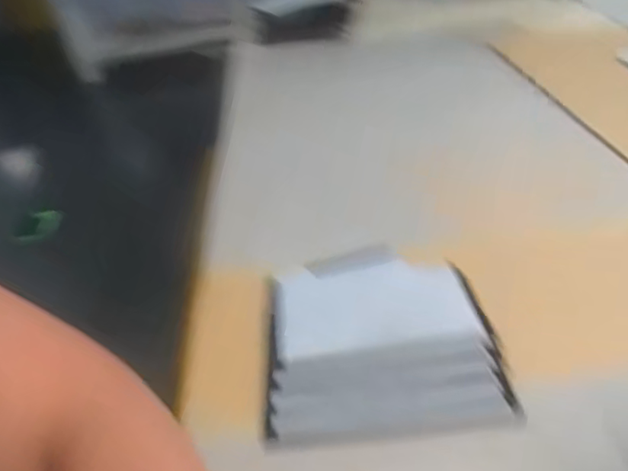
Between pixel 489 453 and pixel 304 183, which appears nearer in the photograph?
pixel 489 453

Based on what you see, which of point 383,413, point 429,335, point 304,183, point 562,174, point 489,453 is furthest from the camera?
point 304,183

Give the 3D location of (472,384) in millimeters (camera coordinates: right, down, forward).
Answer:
(110, 104, 417)

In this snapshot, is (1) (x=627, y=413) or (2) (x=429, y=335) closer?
(1) (x=627, y=413)

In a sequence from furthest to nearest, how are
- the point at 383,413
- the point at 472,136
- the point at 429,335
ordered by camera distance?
the point at 472,136, the point at 429,335, the point at 383,413

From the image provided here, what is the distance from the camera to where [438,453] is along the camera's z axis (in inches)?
14.73

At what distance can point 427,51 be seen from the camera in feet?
3.60

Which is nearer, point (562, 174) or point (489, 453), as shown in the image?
point (489, 453)

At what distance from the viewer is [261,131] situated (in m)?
1.36

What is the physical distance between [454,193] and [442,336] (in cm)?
69.1

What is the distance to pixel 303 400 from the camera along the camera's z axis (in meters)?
0.42

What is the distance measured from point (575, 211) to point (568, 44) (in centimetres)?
30.1

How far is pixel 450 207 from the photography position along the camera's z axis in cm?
111.9

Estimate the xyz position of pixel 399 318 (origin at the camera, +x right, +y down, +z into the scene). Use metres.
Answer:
(0.069, 0.067, 0.481)

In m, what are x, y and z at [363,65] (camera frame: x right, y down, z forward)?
(0.096, -0.333, 1.169)

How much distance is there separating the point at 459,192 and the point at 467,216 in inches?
2.67

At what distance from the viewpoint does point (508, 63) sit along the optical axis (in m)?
0.98

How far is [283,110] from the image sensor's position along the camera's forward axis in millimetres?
1306

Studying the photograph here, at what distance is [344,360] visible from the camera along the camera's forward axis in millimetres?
449

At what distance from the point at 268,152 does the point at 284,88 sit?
164 mm

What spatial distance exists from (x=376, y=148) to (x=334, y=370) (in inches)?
34.24

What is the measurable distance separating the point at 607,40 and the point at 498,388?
28.13 inches

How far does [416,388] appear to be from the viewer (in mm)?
422
